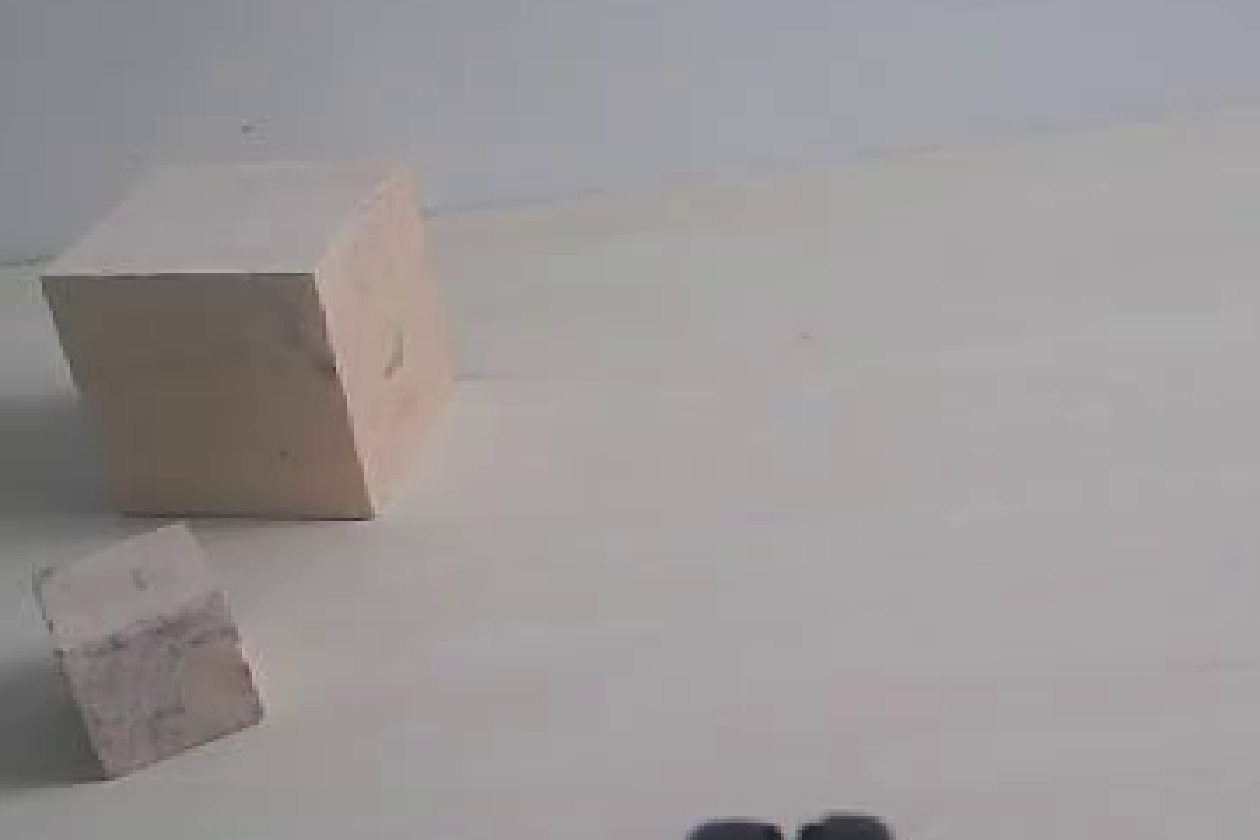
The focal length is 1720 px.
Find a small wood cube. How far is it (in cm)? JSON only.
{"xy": [250, 309], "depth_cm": 44.9}
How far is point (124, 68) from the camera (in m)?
0.629
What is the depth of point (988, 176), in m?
0.661
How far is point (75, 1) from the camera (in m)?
0.613
